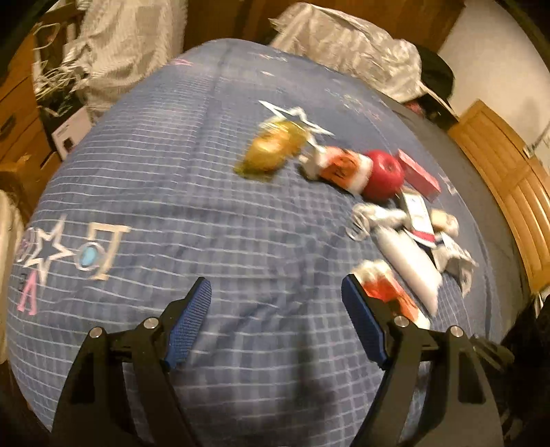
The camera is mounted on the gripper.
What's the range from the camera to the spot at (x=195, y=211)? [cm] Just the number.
18.2
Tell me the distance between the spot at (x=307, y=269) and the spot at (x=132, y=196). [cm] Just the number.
18.2
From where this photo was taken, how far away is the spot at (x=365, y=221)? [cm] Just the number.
22.7
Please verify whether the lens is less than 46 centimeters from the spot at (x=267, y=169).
Yes.
